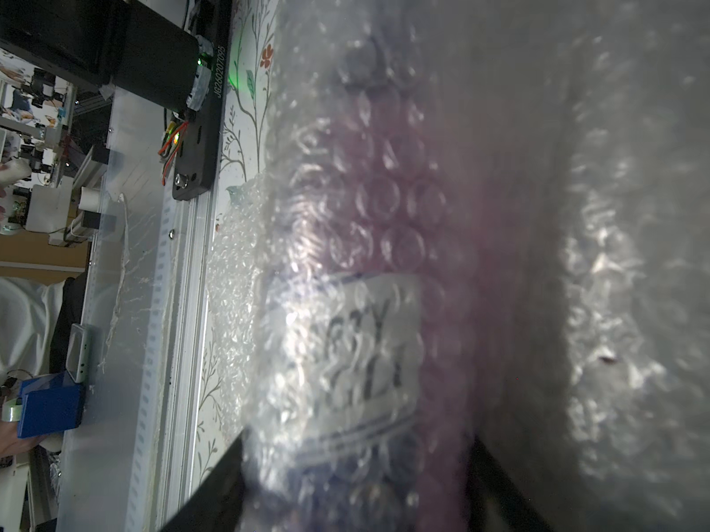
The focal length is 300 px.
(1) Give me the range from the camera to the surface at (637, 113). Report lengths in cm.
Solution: 7.1
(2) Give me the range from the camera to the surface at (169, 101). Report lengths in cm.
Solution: 25.6
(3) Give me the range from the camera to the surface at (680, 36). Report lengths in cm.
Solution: 6.7
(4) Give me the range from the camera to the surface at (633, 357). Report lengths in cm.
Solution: 6.9
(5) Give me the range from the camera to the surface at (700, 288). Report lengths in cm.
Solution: 6.2
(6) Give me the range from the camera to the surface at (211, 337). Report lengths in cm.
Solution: 21.7
